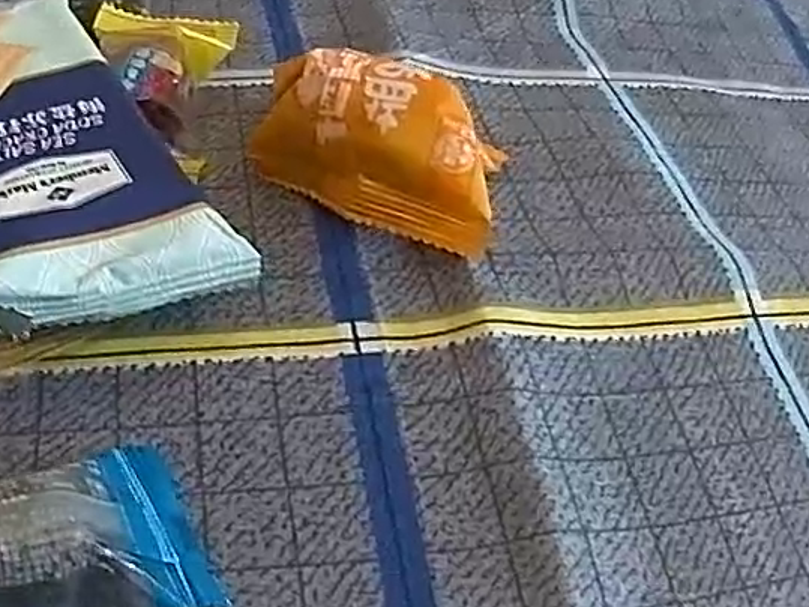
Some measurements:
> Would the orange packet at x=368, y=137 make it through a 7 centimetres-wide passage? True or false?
True
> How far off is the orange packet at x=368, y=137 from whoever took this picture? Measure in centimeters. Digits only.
20.5
